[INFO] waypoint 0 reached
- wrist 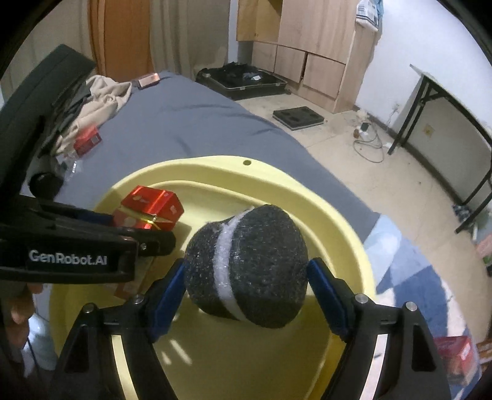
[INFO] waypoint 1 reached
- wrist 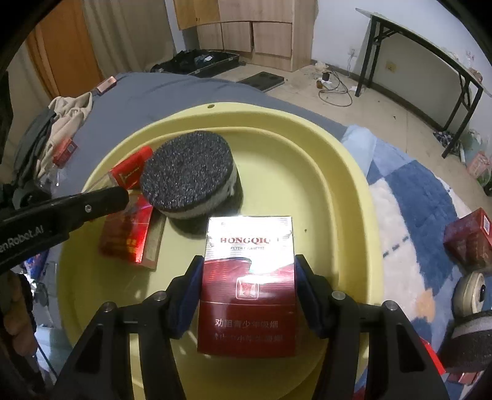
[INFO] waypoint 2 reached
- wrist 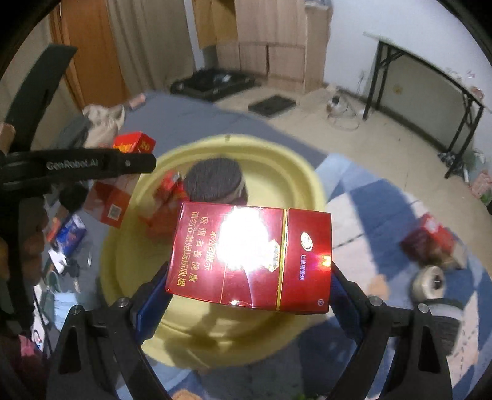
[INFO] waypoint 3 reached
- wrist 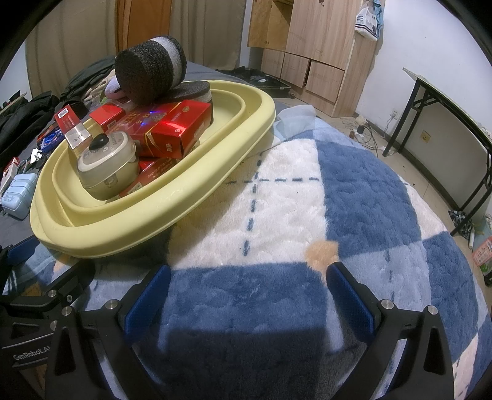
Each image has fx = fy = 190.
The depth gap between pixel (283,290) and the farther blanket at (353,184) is 0.05 metres.
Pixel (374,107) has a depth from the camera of 1.33 metres.
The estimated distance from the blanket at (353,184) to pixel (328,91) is 1.65 metres.
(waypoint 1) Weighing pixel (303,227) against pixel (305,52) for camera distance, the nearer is pixel (303,227).
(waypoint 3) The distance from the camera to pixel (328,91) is 1.30 metres.
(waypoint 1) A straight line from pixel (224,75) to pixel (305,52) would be 0.74 metres long.
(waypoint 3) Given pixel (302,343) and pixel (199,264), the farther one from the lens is pixel (199,264).
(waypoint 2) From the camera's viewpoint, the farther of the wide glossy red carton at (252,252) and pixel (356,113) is pixel (356,113).
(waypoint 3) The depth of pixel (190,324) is 0.09 metres.
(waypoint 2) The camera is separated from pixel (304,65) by 1.20 metres.
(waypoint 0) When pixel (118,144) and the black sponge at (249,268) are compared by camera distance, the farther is pixel (118,144).
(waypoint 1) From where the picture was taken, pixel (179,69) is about 1.18 metres away.
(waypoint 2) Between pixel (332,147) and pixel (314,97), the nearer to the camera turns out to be pixel (332,147).
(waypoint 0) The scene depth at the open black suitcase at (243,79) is 1.46 metres.
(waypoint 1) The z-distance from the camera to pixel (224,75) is 1.34 metres.
